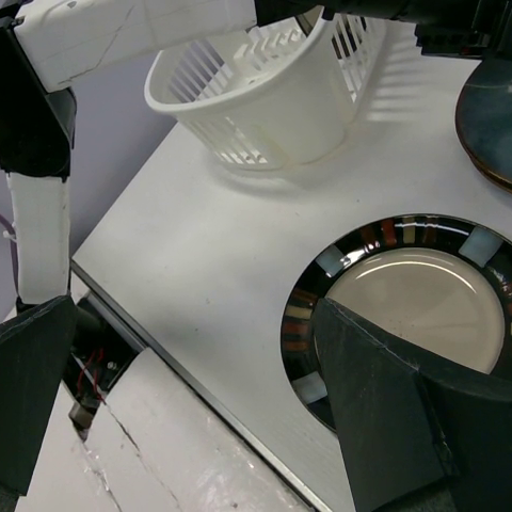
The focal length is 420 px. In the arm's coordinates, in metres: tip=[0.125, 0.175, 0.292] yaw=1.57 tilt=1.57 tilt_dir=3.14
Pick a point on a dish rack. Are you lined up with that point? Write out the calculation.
Dish rack: at (269, 95)
Spot straight below the gripper: (413, 465)
Gap right in the image ~ -0.011 m
Gap up in the image ~ 0.351 m
Image right, in the arm's axes = (cos(yaw), sin(yaw)) = (cos(1.57), sin(1.57)) = (0.001, 1.000)
Image up, in the arm's axes = (-sin(yaw), cos(yaw)) = (-1.000, 0.001)
Move = gap right * image right + gap up * image up = -0.011 * (0.001, 1.000) + 0.351 * (-1.000, 0.001) = (-0.351, -0.011) m
New position = tip + move = (0.125, 0.175) + (-0.351, -0.011) = (-0.226, 0.164) m
Length of the move = sqrt((-0.351)**2 + (-0.011)**2) = 0.351 m
Lined up (within 0.02 m)? 0.351 >= 0.02, so no
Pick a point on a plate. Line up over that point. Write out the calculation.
Plate: at (437, 280)
Spot straight below the gripper: (413, 465)
Gap right in the image ~ 0.067 m
Gap up in the image ~ 0.142 m
Image right, in the arm's axes = (cos(yaw), sin(yaw)) = (cos(1.57), sin(1.57)) = (0.001, 1.000)
Image up, in the arm's axes = (-sin(yaw), cos(yaw)) = (-1.000, 0.001)
Move = gap right * image right + gap up * image up = 0.067 * (0.001, 1.000) + 0.142 * (-1.000, 0.001) = (-0.142, 0.067) m
New position = tip + move = (0.125, 0.175) + (-0.142, 0.067) = (-0.017, 0.242) m
Length of the move = sqrt((-0.142)**2 + 0.067**2) = 0.157 m
Lined up before moving (within 0.02 m)? 0.157 >= 0.02, so no
